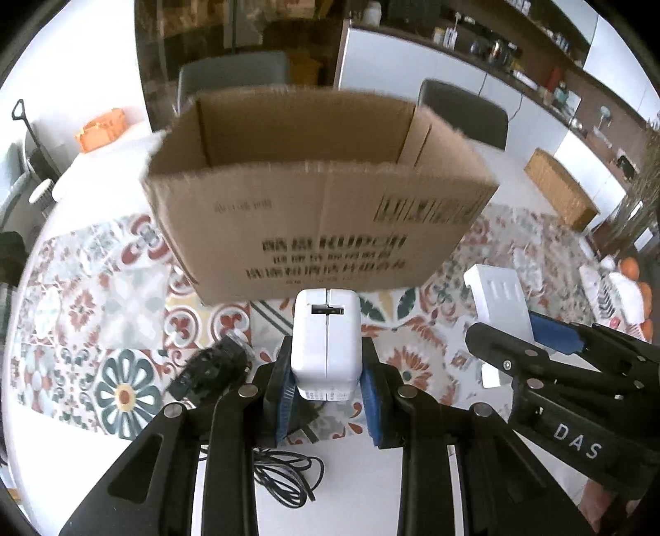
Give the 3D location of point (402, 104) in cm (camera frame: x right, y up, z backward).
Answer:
(8.0, 18.7, -21.4)

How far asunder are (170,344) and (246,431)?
0.636 feet

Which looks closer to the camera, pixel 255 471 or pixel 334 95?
pixel 255 471

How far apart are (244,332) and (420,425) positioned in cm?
19.4

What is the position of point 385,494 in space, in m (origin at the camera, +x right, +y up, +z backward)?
(0.051, -0.187, -0.158)

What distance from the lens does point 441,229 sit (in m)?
0.180

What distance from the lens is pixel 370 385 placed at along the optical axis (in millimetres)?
83

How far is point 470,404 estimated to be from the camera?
0.679ft

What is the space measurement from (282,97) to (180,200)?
0.157m

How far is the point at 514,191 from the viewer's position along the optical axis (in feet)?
1.497

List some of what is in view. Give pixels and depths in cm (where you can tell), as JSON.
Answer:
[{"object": "hub", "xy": [499, 297], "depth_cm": 13.5}, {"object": "woven basket", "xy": [561, 190]}, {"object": "patterned tablecloth", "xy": [90, 313]}, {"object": "white power adapter", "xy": [325, 334], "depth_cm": 10.3}, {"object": "coiled black cable", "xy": [285, 473]}, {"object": "open cardboard box", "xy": [317, 222], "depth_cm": 15.4}]

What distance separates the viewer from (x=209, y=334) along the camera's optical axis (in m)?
0.216

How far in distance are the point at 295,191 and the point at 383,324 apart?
0.536ft

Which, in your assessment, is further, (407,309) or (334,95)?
(407,309)

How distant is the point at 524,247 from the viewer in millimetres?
348

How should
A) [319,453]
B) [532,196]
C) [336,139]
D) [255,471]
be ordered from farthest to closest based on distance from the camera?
1. [532,196]
2. [336,139]
3. [319,453]
4. [255,471]

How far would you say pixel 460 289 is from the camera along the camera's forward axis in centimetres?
27.9

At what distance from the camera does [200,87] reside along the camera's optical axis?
558mm
